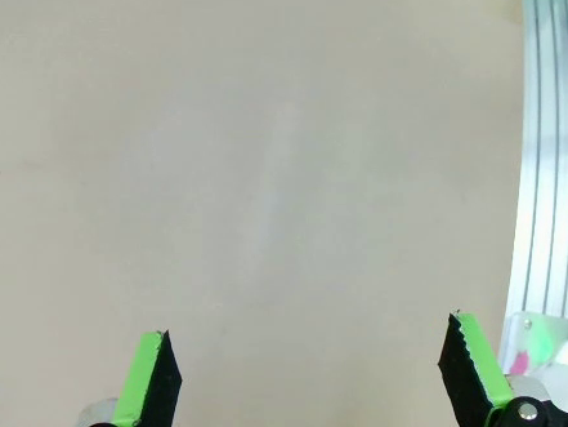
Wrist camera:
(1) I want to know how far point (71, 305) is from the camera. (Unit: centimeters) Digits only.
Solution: 31.6
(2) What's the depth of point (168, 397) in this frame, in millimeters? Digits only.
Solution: 120
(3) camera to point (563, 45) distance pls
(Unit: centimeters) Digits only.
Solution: 56.9
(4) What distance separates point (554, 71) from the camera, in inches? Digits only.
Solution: 21.9
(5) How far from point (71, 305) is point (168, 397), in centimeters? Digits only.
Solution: 23.2
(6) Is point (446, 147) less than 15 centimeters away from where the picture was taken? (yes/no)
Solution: no
